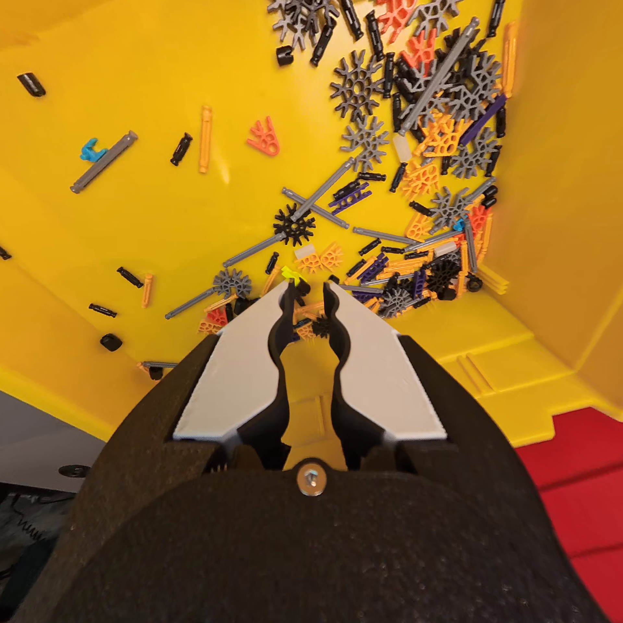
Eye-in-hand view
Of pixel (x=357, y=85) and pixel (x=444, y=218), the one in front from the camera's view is pixel (x=357, y=85).
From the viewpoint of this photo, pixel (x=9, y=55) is 4 in away.
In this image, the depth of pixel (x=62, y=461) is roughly 11 in.
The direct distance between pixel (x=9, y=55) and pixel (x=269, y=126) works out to 4 in.
